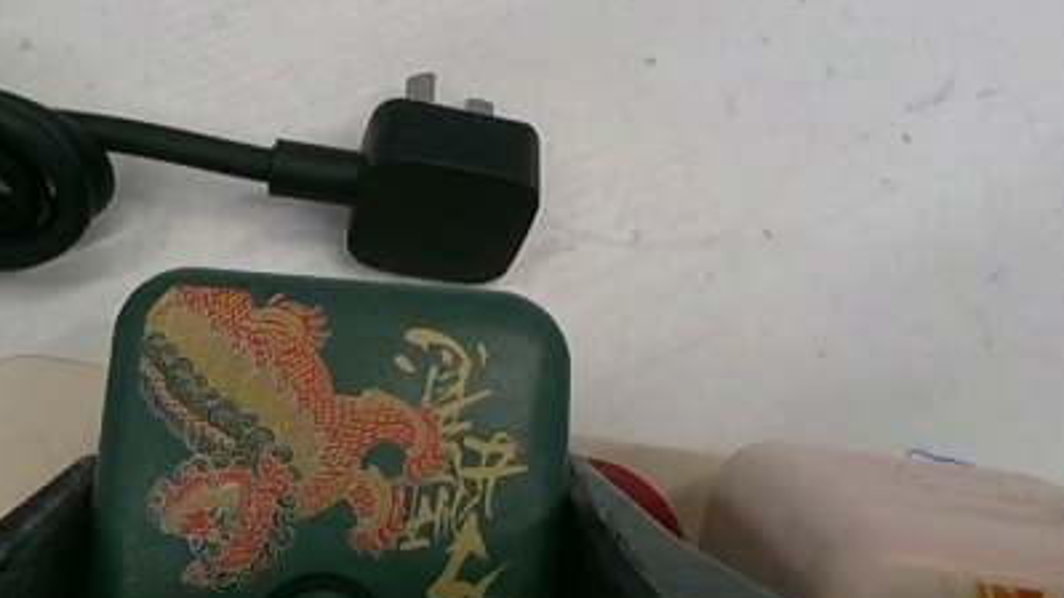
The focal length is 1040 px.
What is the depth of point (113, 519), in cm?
11.6
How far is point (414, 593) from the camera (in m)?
0.115
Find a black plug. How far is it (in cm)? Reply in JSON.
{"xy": [441, 185], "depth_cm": 19.9}
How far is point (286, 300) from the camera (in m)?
0.120
